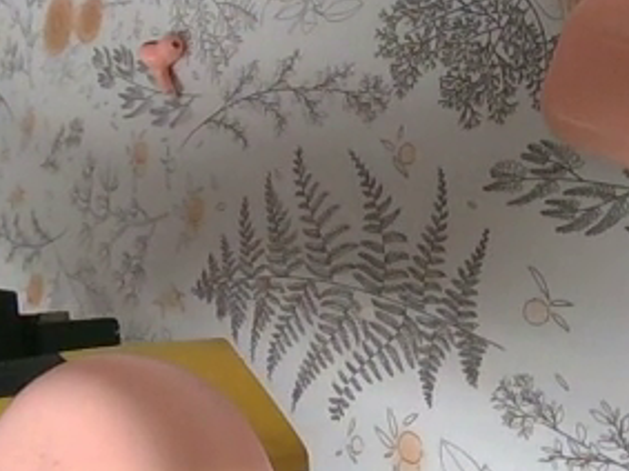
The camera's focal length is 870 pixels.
The distance between the lens and the spot at 456,183 is 29 centimeters.
The actual distance between the spot at 567,21 and the spot at 532,285 is close to 8 centimeters.
The depth of the spot at 567,21 is 24 centimeters.
The spot at 541,296 is at a depth of 27 centimeters.
Going straight from the spot at 570,65 to the spot at 27,443 covers 19 centimeters.
